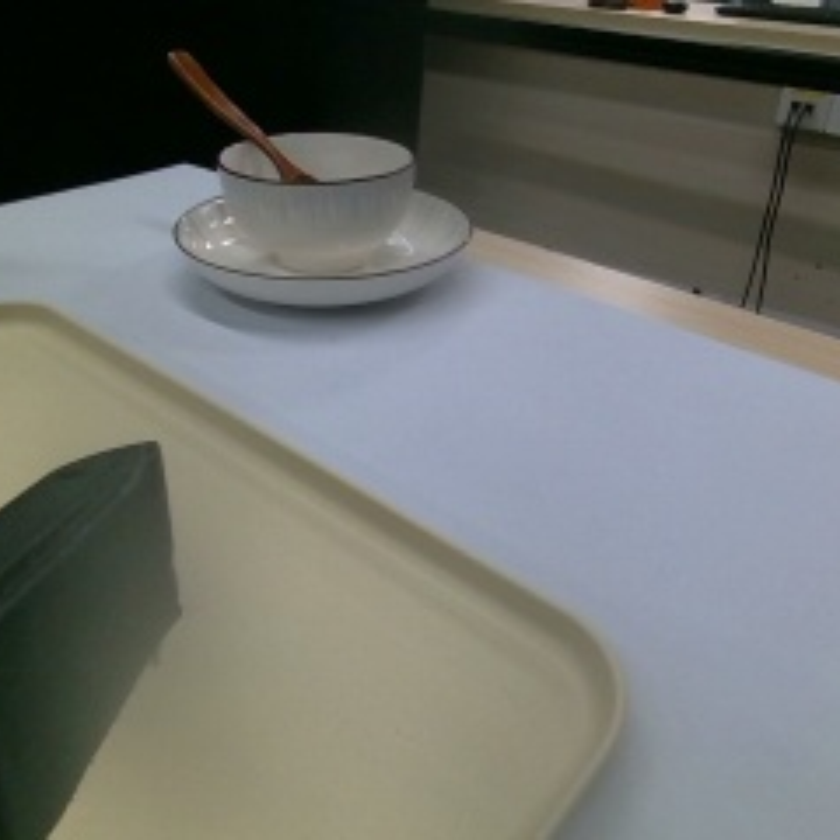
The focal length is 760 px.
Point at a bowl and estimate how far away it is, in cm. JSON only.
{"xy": [323, 222], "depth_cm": 41.3}
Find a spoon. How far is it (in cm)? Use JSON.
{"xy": [232, 113], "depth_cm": 46.8}
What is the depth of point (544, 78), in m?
1.55
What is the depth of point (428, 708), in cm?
21.5
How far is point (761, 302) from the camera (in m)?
1.50
